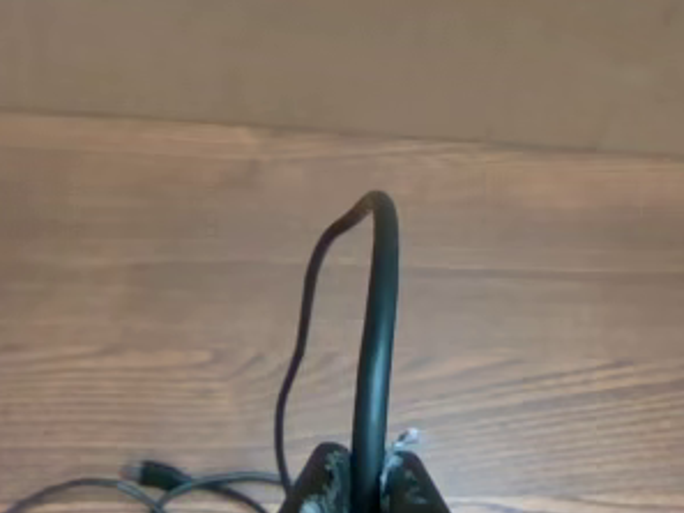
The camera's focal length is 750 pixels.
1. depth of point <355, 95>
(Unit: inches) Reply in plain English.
The distance between the lens and point <355, 95> is 29.3 inches.
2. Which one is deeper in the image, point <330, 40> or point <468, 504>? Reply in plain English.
Between point <468, 504> and point <330, 40>, the one lying at greater depth is point <330, 40>.
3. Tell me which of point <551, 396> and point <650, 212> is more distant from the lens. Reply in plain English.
As for point <551, 396> and point <650, 212>, the farther away is point <650, 212>.
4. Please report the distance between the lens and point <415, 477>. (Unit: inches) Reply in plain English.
The picture puts point <415, 477> at a depth of 3.3 inches.
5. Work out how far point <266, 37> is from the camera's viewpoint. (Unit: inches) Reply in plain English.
In this image, the depth of point <266, 37> is roughly 26.9 inches.
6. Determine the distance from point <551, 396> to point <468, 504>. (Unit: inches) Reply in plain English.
The estimated distance from point <468, 504> to point <551, 396> is 4.9 inches.
